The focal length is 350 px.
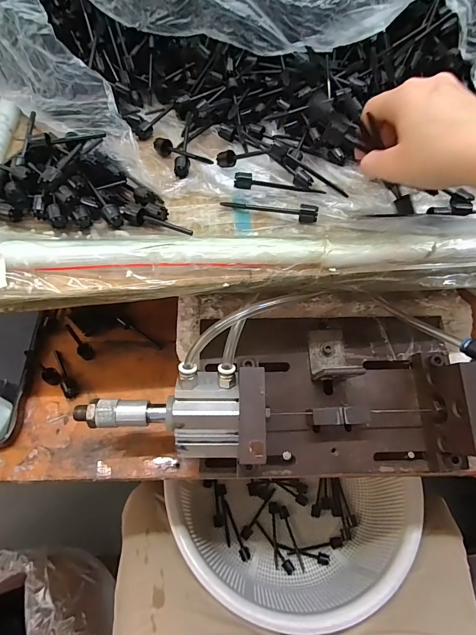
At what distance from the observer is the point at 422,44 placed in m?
0.359

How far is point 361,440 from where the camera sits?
32.4cm

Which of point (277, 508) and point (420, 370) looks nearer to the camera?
point (420, 370)

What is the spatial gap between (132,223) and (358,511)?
557 millimetres

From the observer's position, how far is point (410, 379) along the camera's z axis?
34.0 centimetres

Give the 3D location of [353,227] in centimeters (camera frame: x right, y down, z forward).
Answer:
(10.2, -7.9, 30.7)

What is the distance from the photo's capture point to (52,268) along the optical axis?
27.0cm

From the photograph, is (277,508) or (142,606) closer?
(142,606)

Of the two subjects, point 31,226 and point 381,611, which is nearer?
point 31,226

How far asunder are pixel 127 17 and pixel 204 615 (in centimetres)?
65.6

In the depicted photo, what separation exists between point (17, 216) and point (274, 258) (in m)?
0.213

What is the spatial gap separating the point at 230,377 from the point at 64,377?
207mm

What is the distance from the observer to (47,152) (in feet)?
0.983

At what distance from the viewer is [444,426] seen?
11.67 inches

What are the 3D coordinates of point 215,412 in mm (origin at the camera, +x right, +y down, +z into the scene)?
(-18, 73, 269)

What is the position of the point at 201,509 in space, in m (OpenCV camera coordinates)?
(-0.058, 0.304, 0.550)

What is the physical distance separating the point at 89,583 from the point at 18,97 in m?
0.666

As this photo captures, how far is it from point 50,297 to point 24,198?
93mm

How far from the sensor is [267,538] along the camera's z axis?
1.770 ft

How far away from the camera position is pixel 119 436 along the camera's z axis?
34.8cm

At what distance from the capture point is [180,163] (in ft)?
1.107

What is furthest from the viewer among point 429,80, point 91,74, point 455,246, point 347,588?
point 347,588

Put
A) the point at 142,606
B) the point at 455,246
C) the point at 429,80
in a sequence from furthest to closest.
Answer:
the point at 142,606 > the point at 455,246 > the point at 429,80
